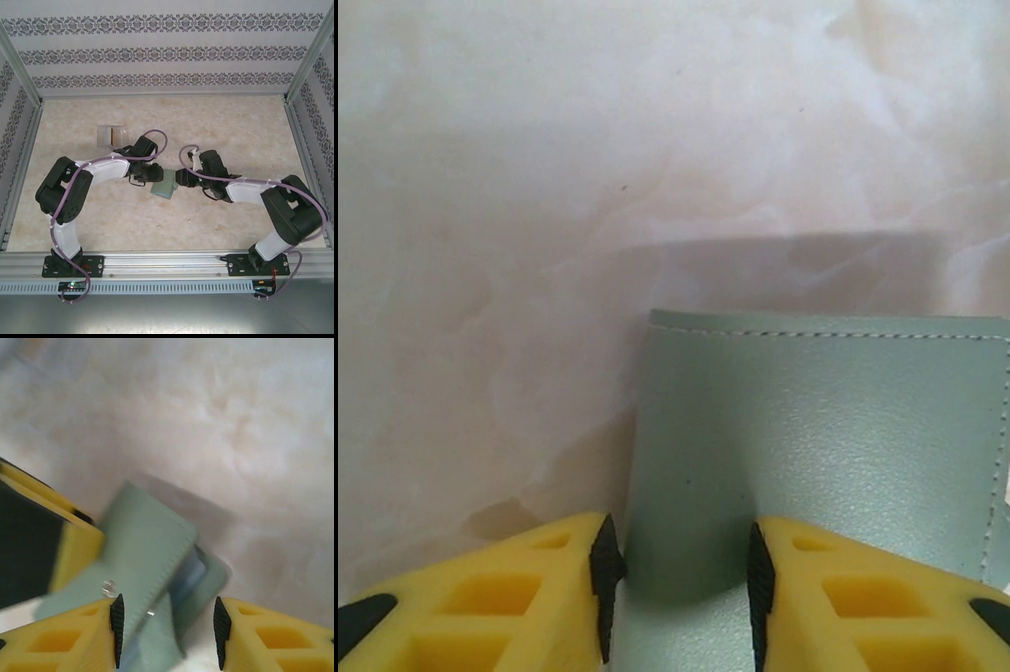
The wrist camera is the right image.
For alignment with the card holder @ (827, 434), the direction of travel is right.
